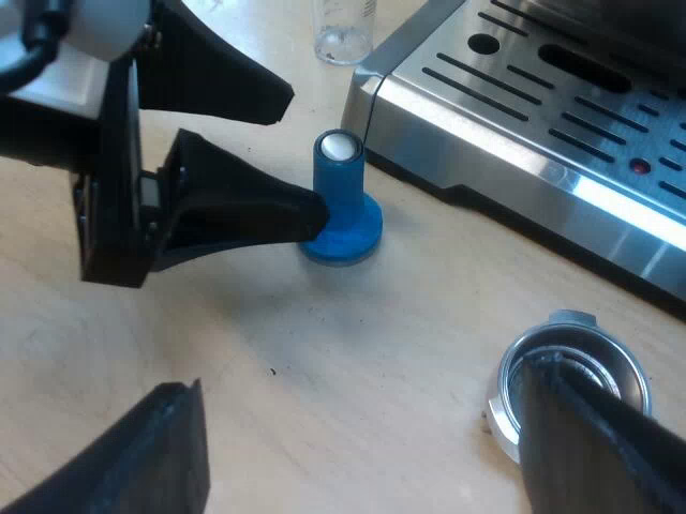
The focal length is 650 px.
> How much more remote from the camera is pixel (375, 351) than pixel (519, 361)? Give it in centimetres.
6.4 cm
> how far away is pixel (382, 155) from the camera in this shot
Give it in centimetres.
38.8 cm
> How far is pixel (465, 104) from where the picture was taken? Give it in centimetres.
35.6 cm
> Find the distance between pixel (375, 351) and pixel (433, 447). Give it in centimetres.
5.6 cm
> I'd like to know the distance between pixel (604, 165) and pixel (453, 307). Give it in centimetres.
10.5 cm
> How far does pixel (433, 447) lie from the point of view of this shot? Give it in centimetres.
30.9 cm
> Has pixel (604, 165) got more than 20 cm of space between it and the camera?
Yes
> quick q: pixel (453, 307) under 90 cm from the cam?
Yes
